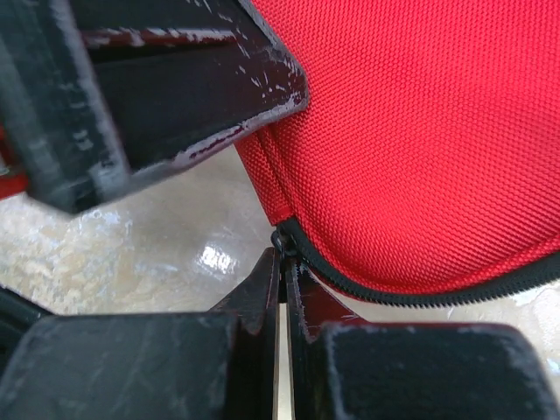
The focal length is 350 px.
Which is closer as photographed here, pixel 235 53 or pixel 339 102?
pixel 235 53

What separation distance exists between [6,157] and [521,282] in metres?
0.141

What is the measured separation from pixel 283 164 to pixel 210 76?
0.046 metres

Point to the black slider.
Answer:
(282, 238)

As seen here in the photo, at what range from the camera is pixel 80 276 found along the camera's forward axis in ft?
0.721

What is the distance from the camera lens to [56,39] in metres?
0.049

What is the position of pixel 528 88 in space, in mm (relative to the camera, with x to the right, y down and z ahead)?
(79, -41, 110)

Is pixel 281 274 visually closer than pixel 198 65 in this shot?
No

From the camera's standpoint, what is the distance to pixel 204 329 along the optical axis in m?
0.033

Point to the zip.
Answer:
[421, 299]

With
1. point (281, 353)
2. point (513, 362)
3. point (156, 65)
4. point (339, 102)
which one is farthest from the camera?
point (281, 353)

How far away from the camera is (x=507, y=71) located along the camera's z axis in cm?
11.2

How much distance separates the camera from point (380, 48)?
0.117 metres

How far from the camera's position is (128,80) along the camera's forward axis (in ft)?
0.218

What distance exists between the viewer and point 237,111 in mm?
91

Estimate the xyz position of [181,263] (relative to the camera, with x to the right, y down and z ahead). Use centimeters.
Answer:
(-6.6, 3.0, 21.5)

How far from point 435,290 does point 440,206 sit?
0.100ft

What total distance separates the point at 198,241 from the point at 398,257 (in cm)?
13.4

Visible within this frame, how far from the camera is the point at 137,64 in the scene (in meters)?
0.068
